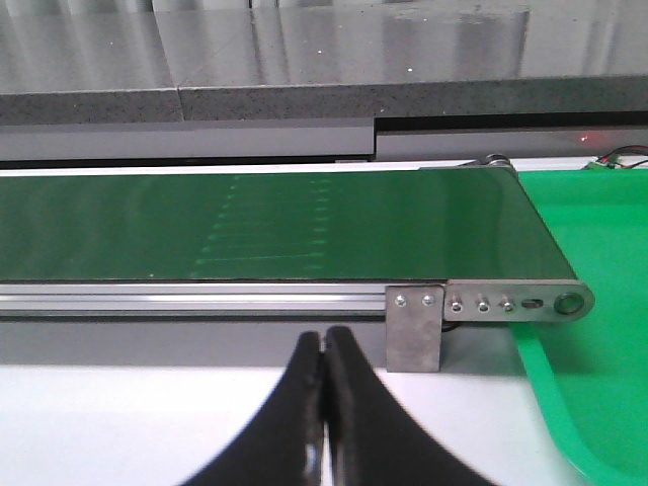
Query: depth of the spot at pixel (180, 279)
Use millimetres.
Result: 300 millimetres or so.
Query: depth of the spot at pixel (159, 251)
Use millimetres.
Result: It's about 326 millimetres away.
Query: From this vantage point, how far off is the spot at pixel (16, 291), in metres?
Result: About 0.307 metres.
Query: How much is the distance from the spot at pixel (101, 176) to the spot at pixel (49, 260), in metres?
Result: Just about 0.125 metres.
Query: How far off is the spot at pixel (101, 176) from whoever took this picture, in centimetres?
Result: Around 42.8 centimetres.
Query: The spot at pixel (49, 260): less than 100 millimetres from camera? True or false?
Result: False.
